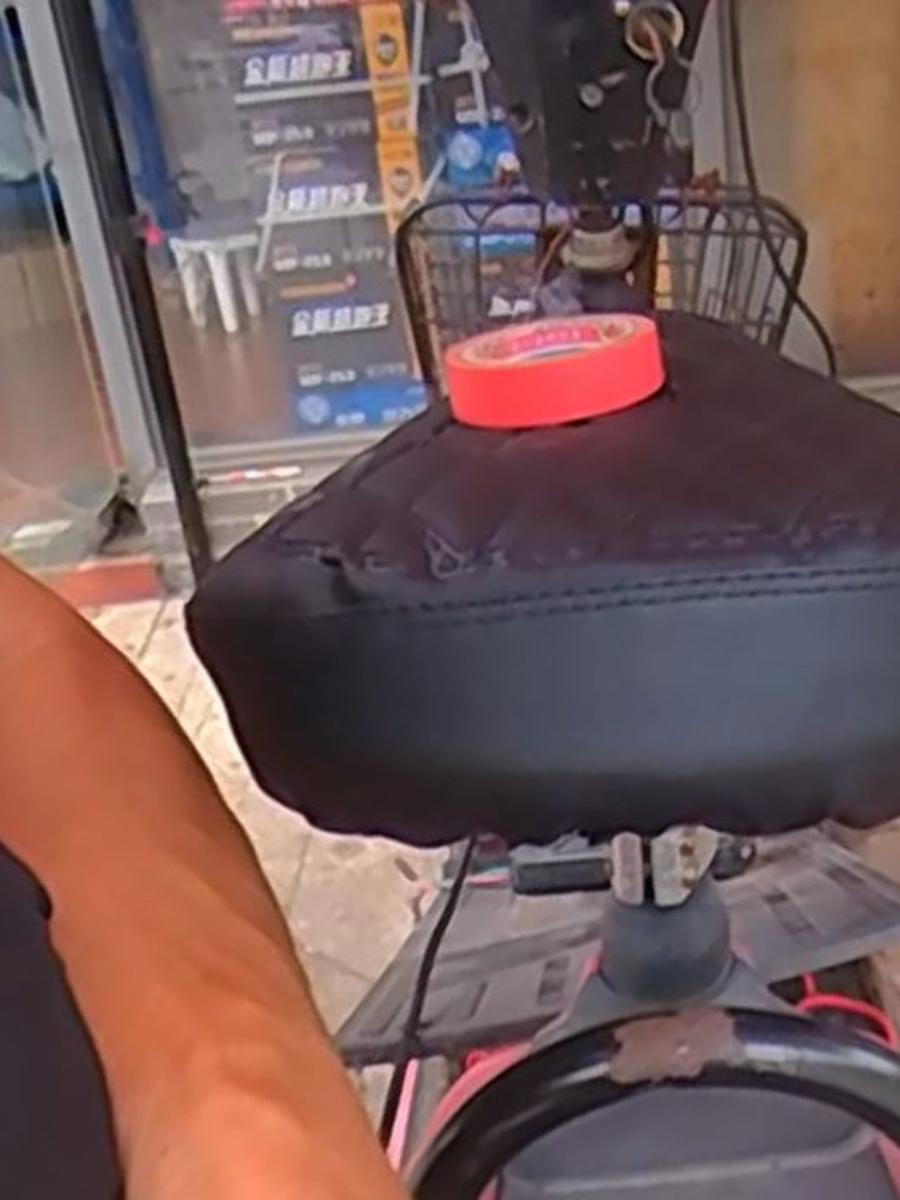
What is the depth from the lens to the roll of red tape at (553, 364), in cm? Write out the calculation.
Edges: (444, 391), (662, 352)
True size across the view ≈ 5.8 cm
Apparent size = √((662 − 444)² + (391 − 352)²) = 221 px
Focal length ≈ 1370 px
Depth = focal length × true size ÷ apparent size = 1370 × 5.8 ÷ 221 = 36.0 cm
